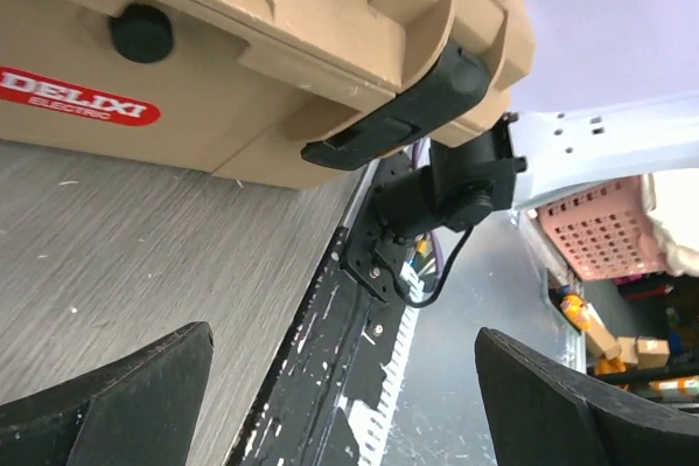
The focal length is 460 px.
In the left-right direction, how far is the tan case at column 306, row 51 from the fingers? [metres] Best guess: 0.015 metres to the left.
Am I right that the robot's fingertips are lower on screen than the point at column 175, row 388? No.
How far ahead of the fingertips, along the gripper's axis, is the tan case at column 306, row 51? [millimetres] Around 102 millimetres to go.
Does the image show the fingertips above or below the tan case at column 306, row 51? In the image, the fingertips are below the tan case at column 306, row 51.
